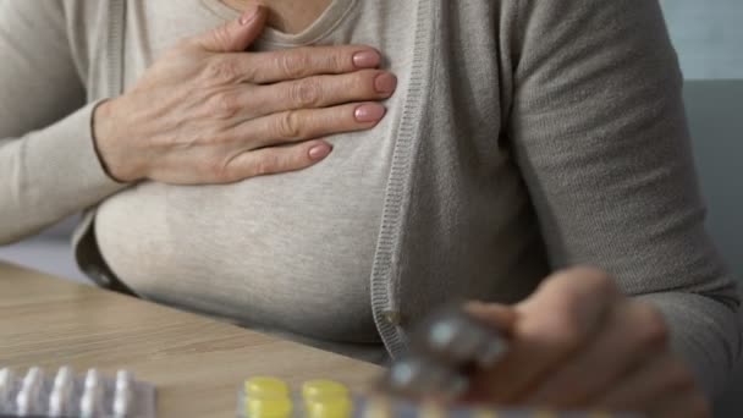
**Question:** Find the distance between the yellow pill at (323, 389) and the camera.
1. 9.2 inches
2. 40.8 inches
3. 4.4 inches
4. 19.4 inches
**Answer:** 4

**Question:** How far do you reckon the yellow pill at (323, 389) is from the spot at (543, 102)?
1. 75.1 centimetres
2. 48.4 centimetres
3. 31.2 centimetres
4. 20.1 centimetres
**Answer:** 4

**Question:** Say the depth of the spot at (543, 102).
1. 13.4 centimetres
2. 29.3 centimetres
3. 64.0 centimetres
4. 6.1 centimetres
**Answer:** 3

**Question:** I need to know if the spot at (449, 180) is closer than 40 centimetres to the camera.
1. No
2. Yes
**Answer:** 1

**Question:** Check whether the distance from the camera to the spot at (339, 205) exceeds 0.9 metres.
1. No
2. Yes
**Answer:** 1

